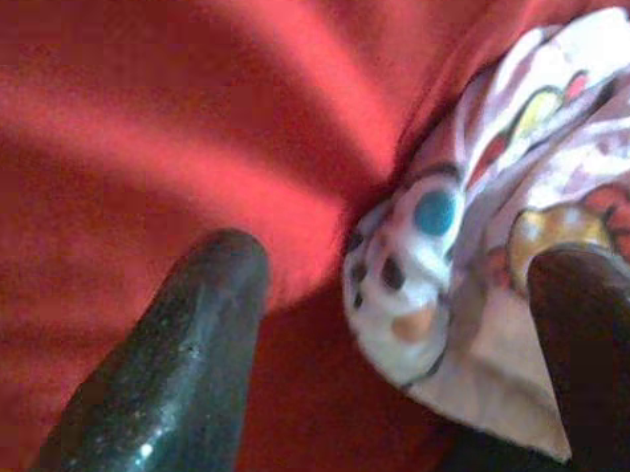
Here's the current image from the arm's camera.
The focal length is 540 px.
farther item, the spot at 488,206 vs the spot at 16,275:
spot at 488,206
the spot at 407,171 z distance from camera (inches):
11.8
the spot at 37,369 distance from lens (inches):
7.8
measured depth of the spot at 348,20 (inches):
6.5
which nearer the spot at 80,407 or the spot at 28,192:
spot at 80,407
